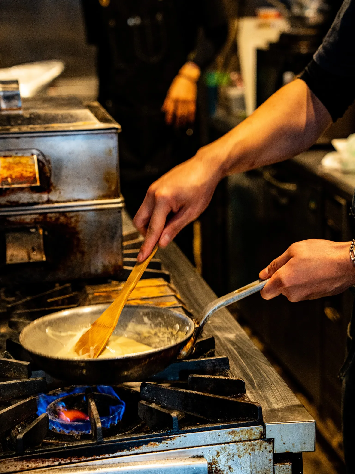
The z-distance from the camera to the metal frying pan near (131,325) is 5 ft.
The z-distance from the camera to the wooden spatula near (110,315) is 4 ft.
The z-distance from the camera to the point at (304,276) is 4 ft.
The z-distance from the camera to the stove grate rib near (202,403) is 4 ft.
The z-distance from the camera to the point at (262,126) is 5 ft.
